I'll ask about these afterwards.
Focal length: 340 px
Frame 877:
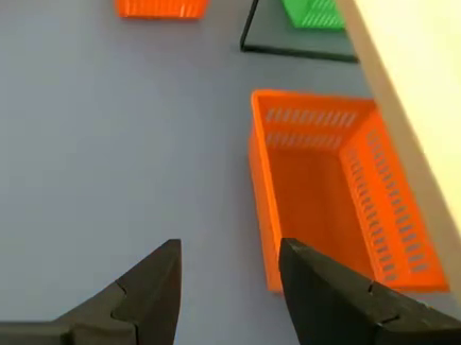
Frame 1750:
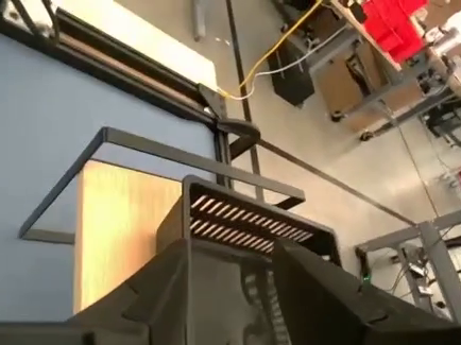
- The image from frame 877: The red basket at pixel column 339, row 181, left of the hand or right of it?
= right
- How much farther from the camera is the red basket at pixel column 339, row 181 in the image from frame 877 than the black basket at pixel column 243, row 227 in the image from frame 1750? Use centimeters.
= 5.0
